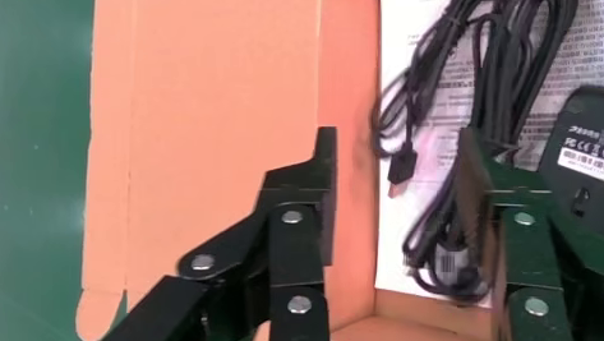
distance from camera to the point at [252, 291] (meters): 0.117
the point at [300, 298] depth (meters): 0.099
distance from camera to the point at [300, 121] (meters): 0.307
